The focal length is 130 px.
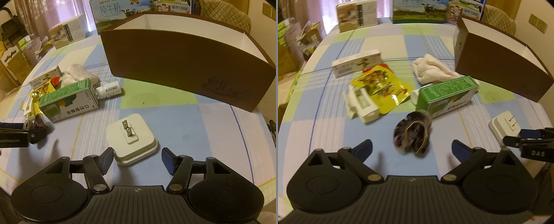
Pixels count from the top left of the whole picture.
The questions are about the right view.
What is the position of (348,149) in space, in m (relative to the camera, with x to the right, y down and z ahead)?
(-0.052, 0.032, 0.092)

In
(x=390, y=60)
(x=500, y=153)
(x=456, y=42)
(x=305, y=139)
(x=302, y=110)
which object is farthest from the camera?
(x=456, y=42)

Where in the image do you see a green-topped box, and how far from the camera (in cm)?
(446, 94), 19.4 cm

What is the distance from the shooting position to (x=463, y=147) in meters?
0.110

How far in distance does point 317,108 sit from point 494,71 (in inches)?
17.13

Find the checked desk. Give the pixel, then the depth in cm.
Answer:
(332, 127), 20.3 cm

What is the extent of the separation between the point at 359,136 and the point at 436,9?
64.8 centimetres

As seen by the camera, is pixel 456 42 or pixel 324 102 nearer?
pixel 324 102

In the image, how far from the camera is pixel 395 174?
0.171m

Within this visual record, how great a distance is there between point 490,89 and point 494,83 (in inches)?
1.24

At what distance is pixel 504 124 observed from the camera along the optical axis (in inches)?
8.01

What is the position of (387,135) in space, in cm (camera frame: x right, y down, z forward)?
(-4.2, 4.2, 20.6)

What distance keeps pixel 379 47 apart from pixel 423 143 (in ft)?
1.126

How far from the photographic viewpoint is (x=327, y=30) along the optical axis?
107.4 centimetres

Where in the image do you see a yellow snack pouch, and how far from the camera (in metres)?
[383,88], 0.236 metres

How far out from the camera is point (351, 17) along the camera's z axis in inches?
15.94

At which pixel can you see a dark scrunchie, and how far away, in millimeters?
(412, 134), 168 millimeters

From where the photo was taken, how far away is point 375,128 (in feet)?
0.696

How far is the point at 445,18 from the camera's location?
58.1cm

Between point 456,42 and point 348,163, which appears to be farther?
point 456,42

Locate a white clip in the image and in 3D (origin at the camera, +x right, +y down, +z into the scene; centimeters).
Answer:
[361,106], at (-8.7, -0.6, 20.4)

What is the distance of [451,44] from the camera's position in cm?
42.7
